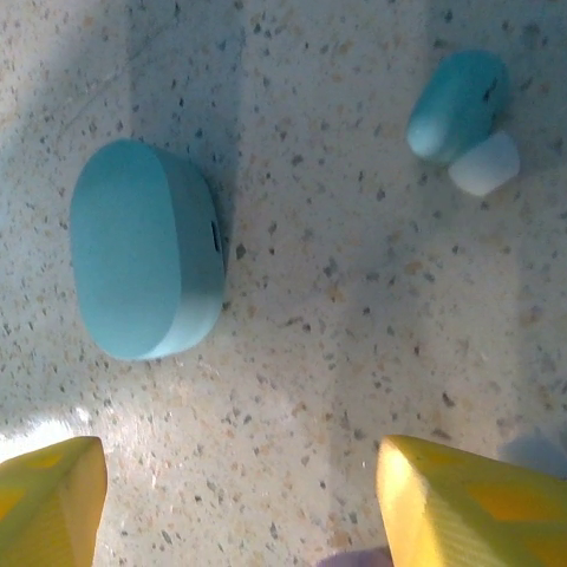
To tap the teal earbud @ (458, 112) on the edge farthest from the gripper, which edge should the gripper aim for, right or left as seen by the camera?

right

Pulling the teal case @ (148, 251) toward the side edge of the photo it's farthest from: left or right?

right

